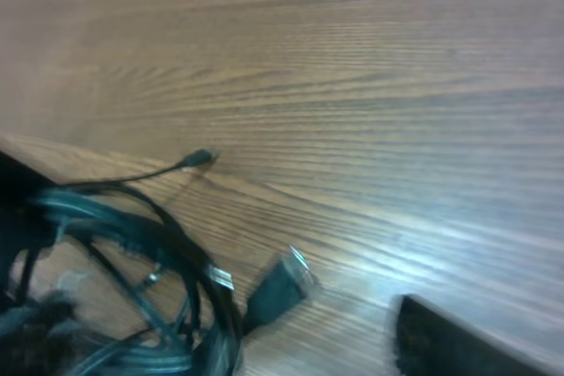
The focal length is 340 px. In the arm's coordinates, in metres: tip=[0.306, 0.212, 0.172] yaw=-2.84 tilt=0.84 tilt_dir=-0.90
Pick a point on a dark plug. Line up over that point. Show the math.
Dark plug: pixel (287, 285)
Going straight down, the gripper lands at: (273, 309)
Gap right in the image ≈ 0.006 m
Gap up in the image ≈ 0.007 m
Image right, in the arm's axes = (cos(yaw), sin(yaw)) = (cos(-2.84), sin(-2.84)) = (-0.955, -0.297)
Image up, in the arm's axes = (-sin(yaw), cos(yaw)) = (0.297, -0.955)
Move = gap right × image right + gap up × image up = 0.006 × (-0.955, -0.297) + 0.007 × (0.297, -0.955) = (-0.004, -0.008) m
Goal = tip + move = (0.306, 0.212) + (-0.004, -0.008) = (0.302, 0.204) m
Distance to move = √((-0.004)² + (-0.008)²) = 0.009 m
Lined up before moving (within 0.02 m)? 0.009 < 0.02, so yes
